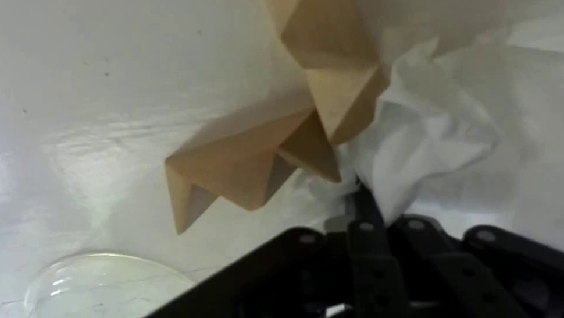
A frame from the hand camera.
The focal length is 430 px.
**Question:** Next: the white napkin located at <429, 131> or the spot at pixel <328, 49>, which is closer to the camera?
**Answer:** the spot at pixel <328, 49>

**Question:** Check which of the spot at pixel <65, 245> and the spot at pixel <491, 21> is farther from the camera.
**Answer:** the spot at pixel <65, 245>

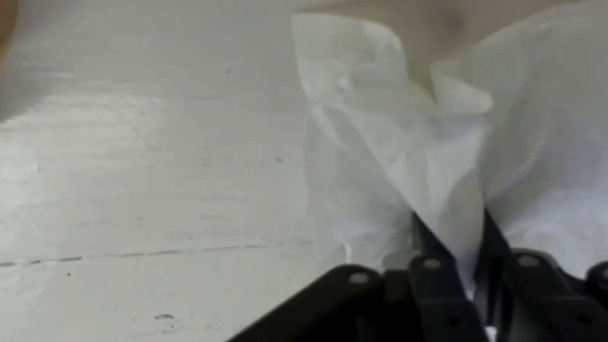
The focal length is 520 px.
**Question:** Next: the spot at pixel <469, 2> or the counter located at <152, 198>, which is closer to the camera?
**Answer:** the spot at pixel <469, 2>

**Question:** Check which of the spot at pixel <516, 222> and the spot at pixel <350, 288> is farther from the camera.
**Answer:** the spot at pixel <516, 222>

